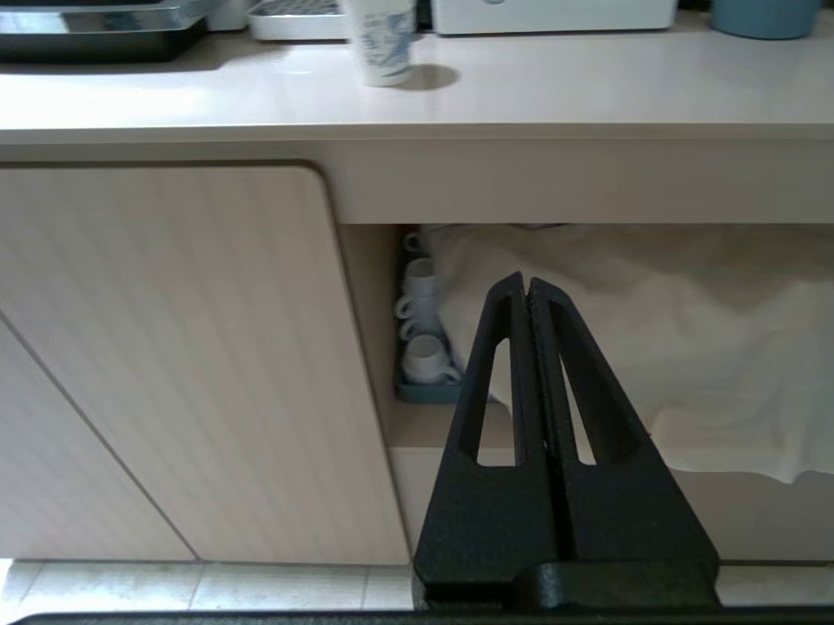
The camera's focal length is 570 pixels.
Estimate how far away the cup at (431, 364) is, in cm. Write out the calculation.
Real size ≈ 7.2 cm
Edge pixels: (431, 336), (431, 384)
Apparent size = 384 - 336 = 48 px
Distance from the camera = focal length * real size / apparent size = 570 * 7.2 / 48 = 85.5 cm
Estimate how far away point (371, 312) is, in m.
0.693
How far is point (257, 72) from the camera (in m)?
0.581
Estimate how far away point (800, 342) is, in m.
0.759
